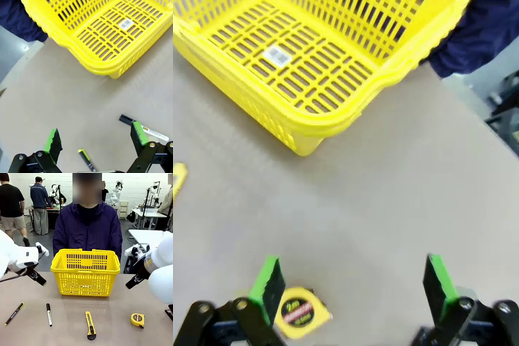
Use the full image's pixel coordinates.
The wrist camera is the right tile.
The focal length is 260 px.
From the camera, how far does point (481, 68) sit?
174.0cm

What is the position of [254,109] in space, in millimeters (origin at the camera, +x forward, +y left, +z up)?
(268, 99, 70)

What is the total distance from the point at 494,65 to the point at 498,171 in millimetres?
1912

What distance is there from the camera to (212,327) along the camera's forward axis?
7.9 cm

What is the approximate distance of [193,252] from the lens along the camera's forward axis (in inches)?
11.06

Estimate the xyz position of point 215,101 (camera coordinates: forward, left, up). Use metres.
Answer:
(0.331, 0.185, 0.102)

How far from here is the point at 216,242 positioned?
29.1cm

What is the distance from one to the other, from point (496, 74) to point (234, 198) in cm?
215.5

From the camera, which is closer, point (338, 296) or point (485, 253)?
point (338, 296)

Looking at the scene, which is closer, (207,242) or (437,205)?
(207,242)

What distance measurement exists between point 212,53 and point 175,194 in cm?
22.2

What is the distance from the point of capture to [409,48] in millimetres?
173

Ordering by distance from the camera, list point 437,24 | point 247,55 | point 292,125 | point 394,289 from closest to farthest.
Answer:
point 292,125
point 437,24
point 394,289
point 247,55

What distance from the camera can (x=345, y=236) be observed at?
32.3cm

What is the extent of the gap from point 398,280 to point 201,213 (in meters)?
0.269

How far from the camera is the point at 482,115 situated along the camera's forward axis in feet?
5.340

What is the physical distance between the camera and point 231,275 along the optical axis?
0.934 feet

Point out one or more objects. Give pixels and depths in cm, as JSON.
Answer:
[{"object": "basket", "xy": [293, 65], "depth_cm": 35.7}, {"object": "tape measure", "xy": [301, 312], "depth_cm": 27.1}]
